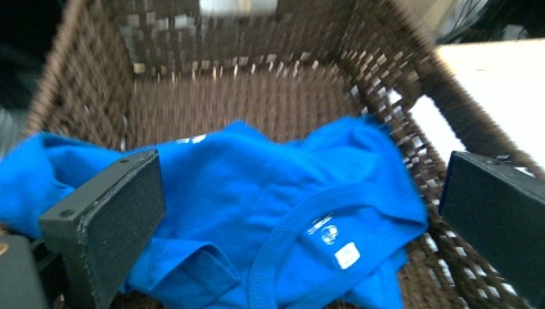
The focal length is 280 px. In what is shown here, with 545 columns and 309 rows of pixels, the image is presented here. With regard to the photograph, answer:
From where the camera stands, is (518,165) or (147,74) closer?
(518,165)

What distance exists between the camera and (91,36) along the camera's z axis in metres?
0.212

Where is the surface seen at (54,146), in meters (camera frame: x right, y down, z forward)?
(-0.093, -0.004, 0.118)

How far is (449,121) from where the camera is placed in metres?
0.203

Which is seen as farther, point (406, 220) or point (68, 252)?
point (406, 220)

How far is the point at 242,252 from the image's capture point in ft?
0.574

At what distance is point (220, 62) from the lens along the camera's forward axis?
33.2cm

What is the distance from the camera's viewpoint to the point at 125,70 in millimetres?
284

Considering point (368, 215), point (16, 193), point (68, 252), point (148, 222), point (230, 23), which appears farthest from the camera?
point (230, 23)

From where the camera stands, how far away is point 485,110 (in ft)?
0.595

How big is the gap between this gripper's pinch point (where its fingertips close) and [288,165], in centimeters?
7.6

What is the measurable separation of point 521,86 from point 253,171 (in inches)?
16.49

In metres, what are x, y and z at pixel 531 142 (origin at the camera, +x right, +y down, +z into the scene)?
(0.301, -0.015, 0.322)

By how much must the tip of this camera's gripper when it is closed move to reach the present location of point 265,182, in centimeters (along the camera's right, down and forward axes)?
(-1.5, 1.6, 6.9)

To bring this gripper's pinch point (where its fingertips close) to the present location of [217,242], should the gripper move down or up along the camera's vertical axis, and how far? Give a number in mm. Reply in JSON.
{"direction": "down", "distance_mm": 51}

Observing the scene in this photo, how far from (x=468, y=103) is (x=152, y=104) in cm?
28.9

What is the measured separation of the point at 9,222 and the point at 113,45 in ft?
0.674

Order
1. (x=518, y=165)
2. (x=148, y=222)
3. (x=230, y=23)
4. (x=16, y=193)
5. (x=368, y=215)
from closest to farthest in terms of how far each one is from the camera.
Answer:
(x=148, y=222)
(x=16, y=193)
(x=518, y=165)
(x=368, y=215)
(x=230, y=23)

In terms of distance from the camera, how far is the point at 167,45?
0.301 metres

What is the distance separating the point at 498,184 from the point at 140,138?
11.10 inches

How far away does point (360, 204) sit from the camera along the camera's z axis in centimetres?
20.3

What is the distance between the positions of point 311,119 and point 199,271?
0.199m

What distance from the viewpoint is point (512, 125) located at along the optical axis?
0.336m

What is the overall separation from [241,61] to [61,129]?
0.717 feet

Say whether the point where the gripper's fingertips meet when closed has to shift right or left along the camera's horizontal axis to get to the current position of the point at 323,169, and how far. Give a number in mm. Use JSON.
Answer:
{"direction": "right", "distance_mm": 27}

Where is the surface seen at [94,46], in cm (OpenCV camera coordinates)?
(-13.9, -8.4, 21.5)

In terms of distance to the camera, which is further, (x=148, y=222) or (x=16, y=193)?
(x=16, y=193)
